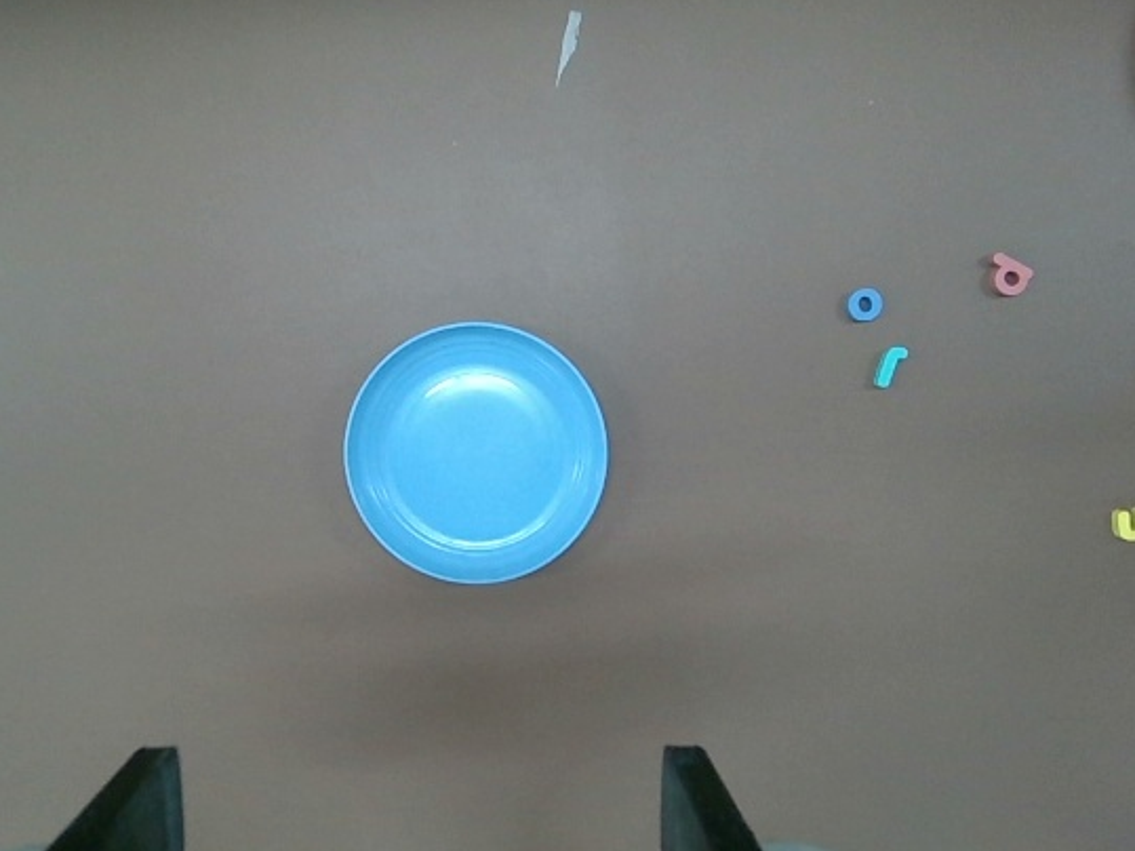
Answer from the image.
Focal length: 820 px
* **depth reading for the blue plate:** 62.9 centimetres.
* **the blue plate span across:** 19.6 centimetres.
